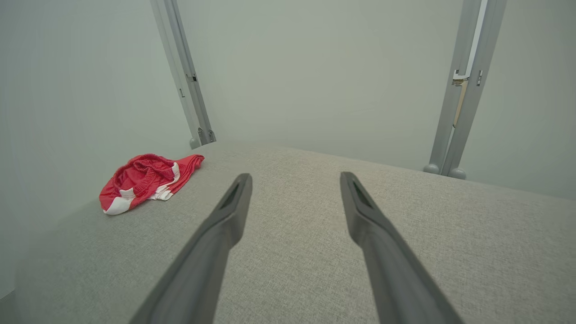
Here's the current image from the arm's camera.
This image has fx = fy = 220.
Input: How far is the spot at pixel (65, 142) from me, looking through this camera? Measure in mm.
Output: Its depth is about 623 mm.
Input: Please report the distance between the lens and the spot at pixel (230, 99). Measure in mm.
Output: Depth: 975 mm.
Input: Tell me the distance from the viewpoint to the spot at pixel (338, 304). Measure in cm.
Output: About 21 cm from the camera.
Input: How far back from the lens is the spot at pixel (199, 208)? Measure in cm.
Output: 36 cm.
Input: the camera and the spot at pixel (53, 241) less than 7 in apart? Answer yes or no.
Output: No
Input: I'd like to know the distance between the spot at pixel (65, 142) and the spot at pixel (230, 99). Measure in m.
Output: Looks like 0.57 m.
